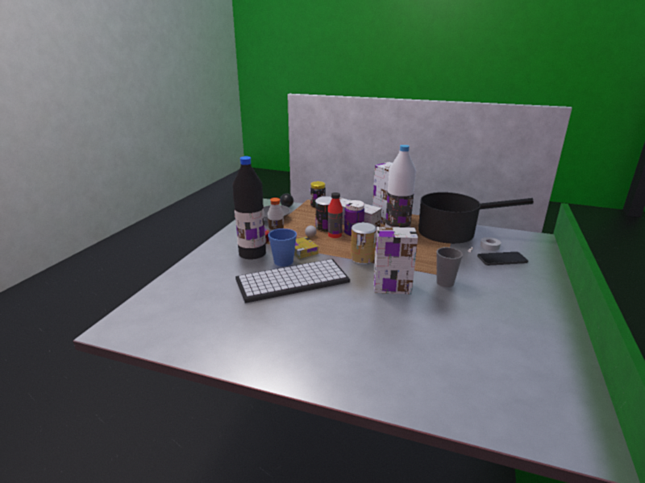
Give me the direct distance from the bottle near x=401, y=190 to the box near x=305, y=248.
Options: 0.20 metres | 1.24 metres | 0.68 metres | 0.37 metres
0.37 metres

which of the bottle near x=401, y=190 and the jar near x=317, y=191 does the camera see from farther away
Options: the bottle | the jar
the jar

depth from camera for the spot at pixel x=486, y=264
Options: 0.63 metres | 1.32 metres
1.32 metres

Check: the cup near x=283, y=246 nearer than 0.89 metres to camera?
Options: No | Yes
No

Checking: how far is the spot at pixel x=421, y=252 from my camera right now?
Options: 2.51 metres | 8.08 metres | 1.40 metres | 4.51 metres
1.40 metres

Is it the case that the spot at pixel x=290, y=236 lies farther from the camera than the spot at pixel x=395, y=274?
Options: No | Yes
Yes

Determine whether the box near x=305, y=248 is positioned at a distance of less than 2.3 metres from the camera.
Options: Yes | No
Yes

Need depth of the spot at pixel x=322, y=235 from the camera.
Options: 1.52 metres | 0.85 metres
1.52 metres

